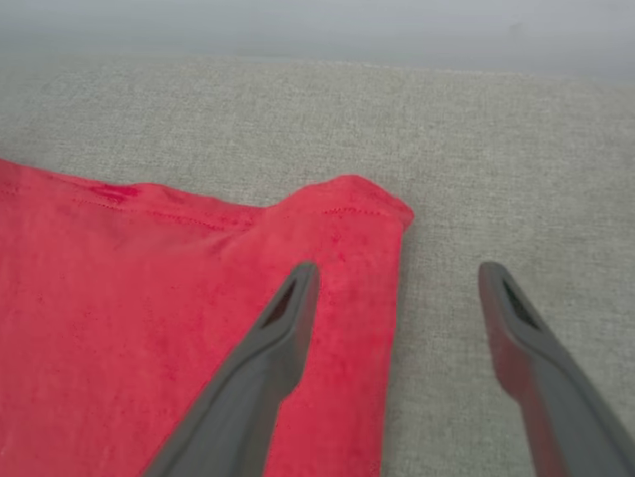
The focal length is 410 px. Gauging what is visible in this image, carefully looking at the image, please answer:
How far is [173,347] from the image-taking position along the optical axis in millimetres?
183

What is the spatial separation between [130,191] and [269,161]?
72 mm

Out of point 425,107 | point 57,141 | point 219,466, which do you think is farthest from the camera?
point 57,141

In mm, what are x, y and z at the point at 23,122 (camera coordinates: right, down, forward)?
(-177, -70, 281)

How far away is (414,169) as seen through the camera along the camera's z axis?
0.205 meters

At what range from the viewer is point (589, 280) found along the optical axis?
16.0cm

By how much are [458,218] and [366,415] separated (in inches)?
3.85

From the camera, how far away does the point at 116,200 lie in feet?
0.753

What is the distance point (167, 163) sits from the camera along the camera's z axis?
23.8 centimetres

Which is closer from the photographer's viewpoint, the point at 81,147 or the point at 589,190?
the point at 589,190

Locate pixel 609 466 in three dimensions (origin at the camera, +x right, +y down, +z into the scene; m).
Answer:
(0.043, 0.034, 0.052)

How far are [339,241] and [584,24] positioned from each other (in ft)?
1.022

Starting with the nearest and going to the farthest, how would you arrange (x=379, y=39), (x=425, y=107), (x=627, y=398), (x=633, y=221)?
(x=627, y=398)
(x=633, y=221)
(x=425, y=107)
(x=379, y=39)

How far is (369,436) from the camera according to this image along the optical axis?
154 mm

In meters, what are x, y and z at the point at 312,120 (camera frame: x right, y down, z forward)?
(-0.002, -0.067, 0.236)

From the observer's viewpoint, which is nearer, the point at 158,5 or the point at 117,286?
the point at 117,286

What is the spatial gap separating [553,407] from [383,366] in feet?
0.337

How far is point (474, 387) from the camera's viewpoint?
153 mm

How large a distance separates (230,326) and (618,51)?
1.294 feet

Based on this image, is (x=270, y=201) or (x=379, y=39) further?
(x=379, y=39)

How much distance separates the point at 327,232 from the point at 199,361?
75 mm

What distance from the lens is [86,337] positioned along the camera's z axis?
19.5 cm

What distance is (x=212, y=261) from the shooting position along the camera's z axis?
195 millimetres
